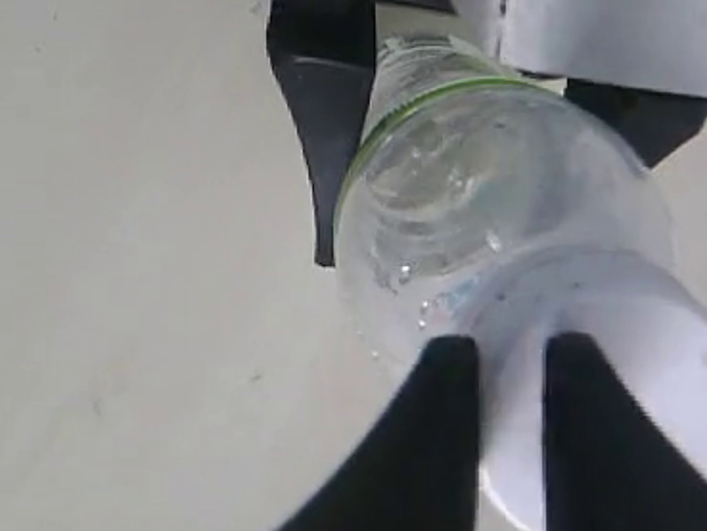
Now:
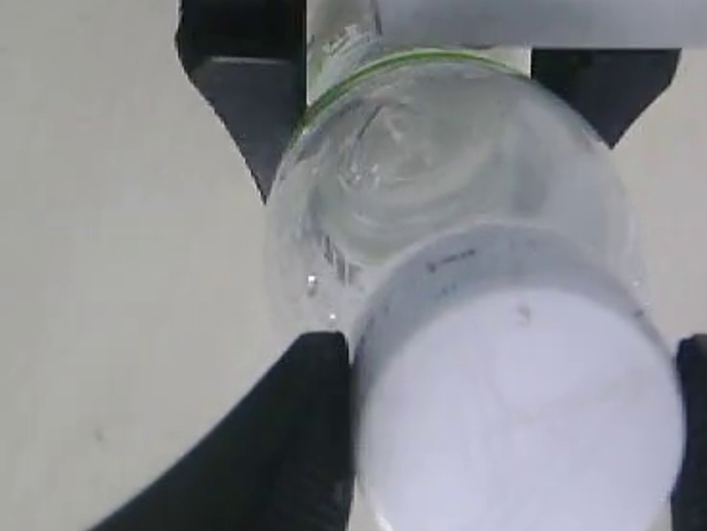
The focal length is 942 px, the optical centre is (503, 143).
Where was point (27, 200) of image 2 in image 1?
[61, 169]
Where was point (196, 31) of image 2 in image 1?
[284, 31]
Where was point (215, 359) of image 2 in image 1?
[215, 344]
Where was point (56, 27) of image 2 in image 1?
[113, 10]
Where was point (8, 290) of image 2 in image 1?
[29, 253]
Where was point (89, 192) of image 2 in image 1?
[120, 169]
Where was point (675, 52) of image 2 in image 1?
out of view
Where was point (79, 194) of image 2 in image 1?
[111, 170]
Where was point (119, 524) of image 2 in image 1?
on the gripper
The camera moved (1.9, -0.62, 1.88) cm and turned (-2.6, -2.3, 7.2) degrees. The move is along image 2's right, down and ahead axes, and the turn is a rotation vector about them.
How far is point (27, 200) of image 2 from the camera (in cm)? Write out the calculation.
Match in image 1: (61, 169)
Lens distortion: small
With the camera's turn undone = (61, 169) rotated by (2.6, 2.3, -7.2) degrees = (111, 178)
Disparity in x = 111 − 27 = 84 px
Pixels from centre = 111 − 503 = -392 px
Depth = (focal length × move right − pixels from centre × move ahead) / disparity = (942 × 1.9 − (-392) × 1.88) / 84 = (1789.8 − (-736.96)) / 84 = 2526.76 / 84 = 30.1 cm
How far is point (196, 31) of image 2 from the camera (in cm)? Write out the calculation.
Match in image 1: (284, 31)
Lens distortion: small
With the camera's turn undone = (284, 31) rotated by (2.6, 2.3, -7.2) degrees = (307, 15)
Disparity in x = 307 − 196 = 111 px
Pixels from centre = 307 − 503 = -196 px
Depth = (focal length × move right − pixels from centre × move ahead) / disparity = (942 × 1.9 − (-196) × 1.88) / 111 = (1789.8 − (-368.48)) / 111 = 2158.28 / 111 = 19.4 cm
